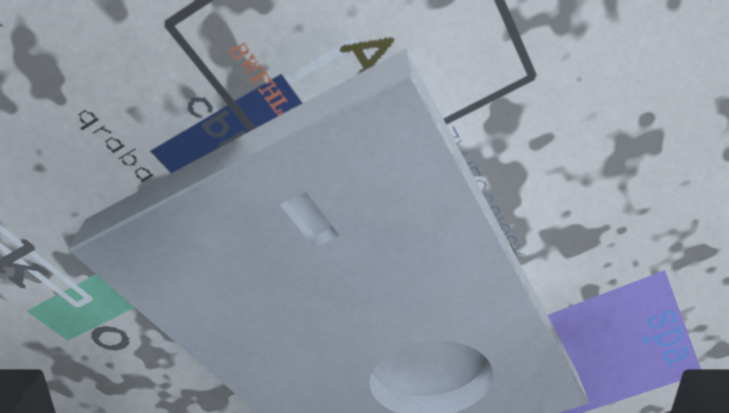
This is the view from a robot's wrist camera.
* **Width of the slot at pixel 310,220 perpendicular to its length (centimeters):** 0.6
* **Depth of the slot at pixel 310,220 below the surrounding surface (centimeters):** 0.4
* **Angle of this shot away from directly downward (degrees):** 37
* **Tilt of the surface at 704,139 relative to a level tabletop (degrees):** 0
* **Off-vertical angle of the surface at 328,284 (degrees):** 90
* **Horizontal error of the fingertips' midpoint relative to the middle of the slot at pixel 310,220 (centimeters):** 2.4
